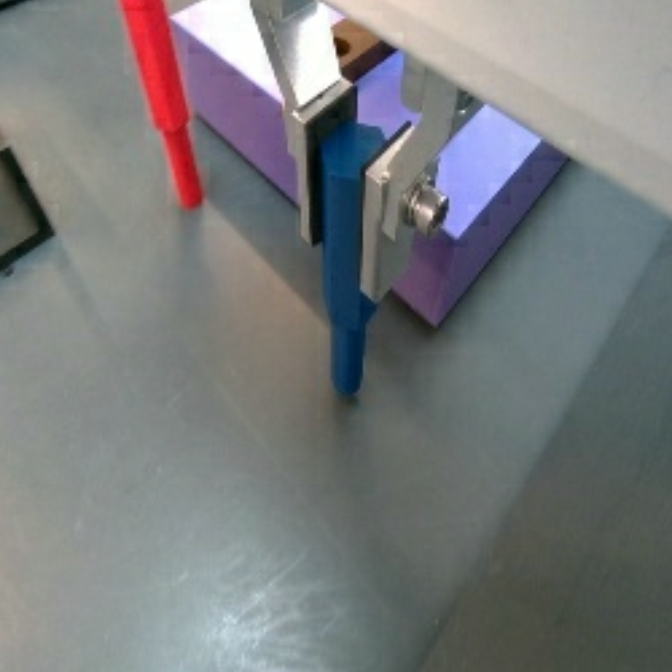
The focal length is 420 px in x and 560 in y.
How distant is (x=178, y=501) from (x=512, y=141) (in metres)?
0.210

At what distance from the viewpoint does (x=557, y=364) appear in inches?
8.70

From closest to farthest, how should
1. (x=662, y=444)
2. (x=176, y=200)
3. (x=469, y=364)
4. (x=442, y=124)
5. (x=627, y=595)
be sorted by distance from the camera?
1. (x=442, y=124)
2. (x=627, y=595)
3. (x=662, y=444)
4. (x=469, y=364)
5. (x=176, y=200)

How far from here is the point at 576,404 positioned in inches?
7.78

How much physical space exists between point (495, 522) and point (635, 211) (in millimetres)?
200

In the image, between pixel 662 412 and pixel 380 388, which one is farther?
pixel 380 388

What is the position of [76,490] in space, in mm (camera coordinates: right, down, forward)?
(-118, 53, 187)

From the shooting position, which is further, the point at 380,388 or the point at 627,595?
the point at 380,388

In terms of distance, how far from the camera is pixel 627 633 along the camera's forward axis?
0.121 metres

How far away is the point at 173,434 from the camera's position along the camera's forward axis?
0.200 m

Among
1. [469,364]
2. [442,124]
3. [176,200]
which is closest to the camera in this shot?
[442,124]

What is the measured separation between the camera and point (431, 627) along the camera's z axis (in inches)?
6.50

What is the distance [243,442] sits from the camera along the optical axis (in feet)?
0.654

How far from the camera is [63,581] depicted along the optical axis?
0.170 metres

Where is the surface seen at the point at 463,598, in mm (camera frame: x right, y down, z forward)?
(49, 75, 161)

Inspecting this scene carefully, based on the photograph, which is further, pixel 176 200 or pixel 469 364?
pixel 176 200

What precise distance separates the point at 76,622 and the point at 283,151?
203 millimetres

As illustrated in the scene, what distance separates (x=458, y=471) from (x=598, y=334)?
106mm

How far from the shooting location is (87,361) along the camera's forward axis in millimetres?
218

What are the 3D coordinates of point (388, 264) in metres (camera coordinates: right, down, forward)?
(0.017, -0.018, 0.140)

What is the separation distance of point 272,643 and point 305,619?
0.046 feet

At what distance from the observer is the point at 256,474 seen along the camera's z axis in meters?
0.192

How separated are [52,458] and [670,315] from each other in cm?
29.9
